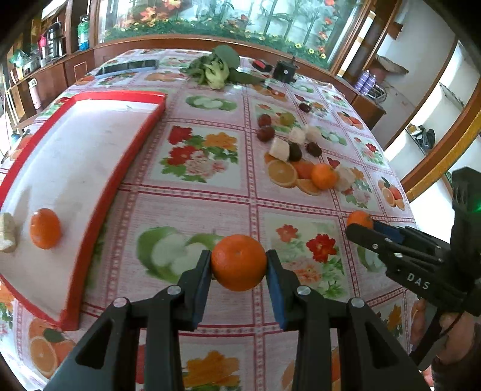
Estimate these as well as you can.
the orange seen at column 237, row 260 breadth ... 3.4 cm
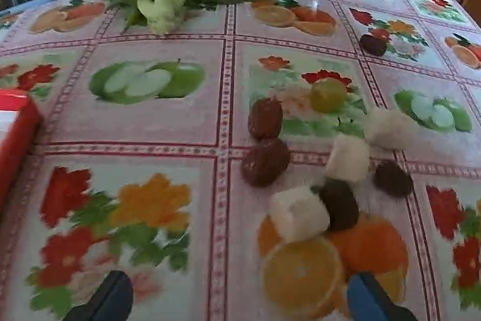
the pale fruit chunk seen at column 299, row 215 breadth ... 2.6 cm
